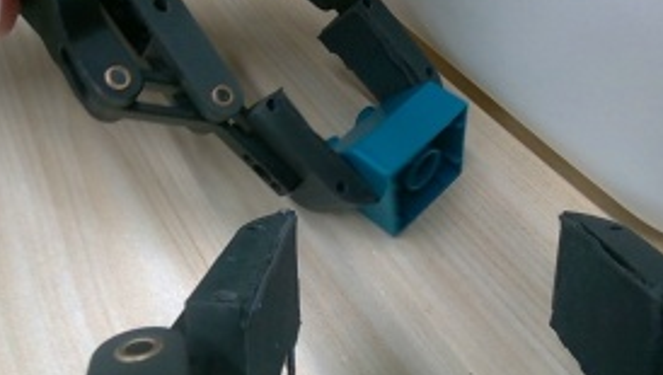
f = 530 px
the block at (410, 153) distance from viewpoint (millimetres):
133
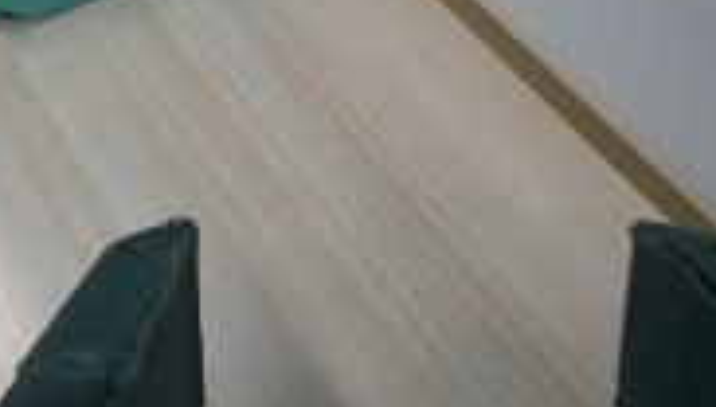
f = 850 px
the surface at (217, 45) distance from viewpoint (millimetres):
163
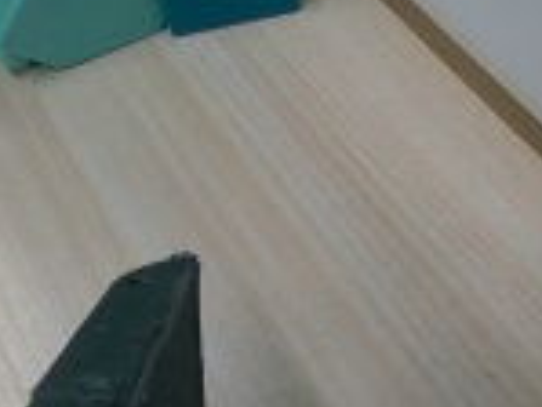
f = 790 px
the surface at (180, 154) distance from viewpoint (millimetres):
159
